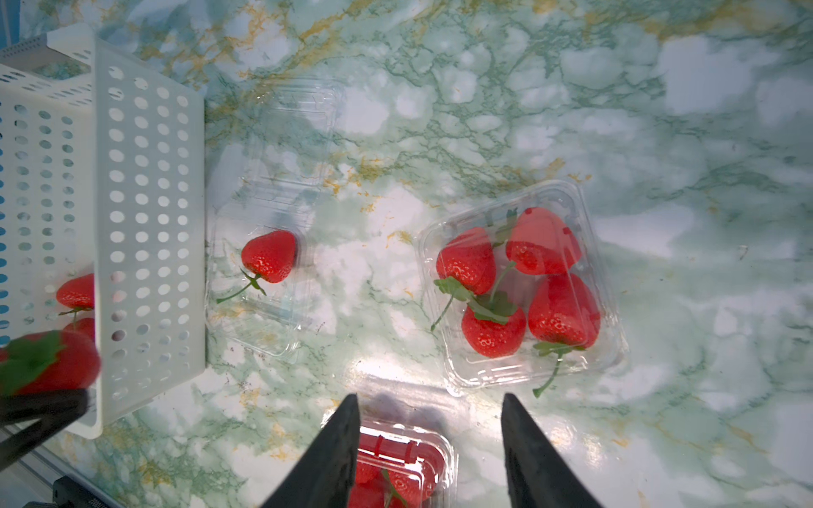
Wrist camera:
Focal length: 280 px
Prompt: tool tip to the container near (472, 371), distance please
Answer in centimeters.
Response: About 12.4 cm from the container near (472, 371).

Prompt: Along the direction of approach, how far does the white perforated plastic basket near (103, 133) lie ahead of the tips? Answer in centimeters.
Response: I'd say 16.0 cm.

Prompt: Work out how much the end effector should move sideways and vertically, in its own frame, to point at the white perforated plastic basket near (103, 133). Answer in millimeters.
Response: It's 240 mm to the left and 65 mm up in the gripper's frame.

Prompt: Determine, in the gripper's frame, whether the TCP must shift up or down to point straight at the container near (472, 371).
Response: To aim directly at the container near (472, 371), the end effector must shift, in its own frame, down.

